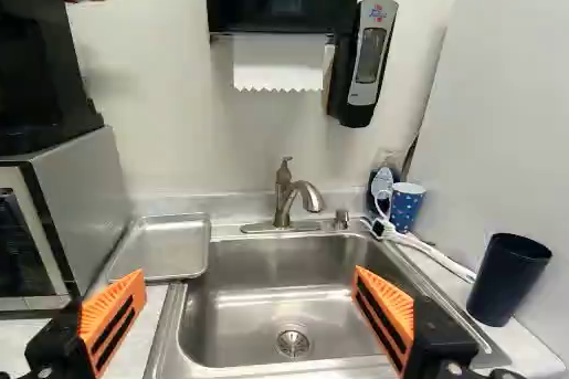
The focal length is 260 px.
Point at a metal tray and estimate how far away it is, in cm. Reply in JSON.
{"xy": [168, 246], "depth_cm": 76.6}
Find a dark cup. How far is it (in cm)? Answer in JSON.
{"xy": [515, 261], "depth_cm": 44.3}
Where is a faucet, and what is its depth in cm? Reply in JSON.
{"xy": [288, 189], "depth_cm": 71.7}
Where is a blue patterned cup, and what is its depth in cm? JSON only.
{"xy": [407, 197], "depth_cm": 75.7}
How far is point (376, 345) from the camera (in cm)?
71.3
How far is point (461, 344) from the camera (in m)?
0.107
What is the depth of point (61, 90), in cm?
52.1
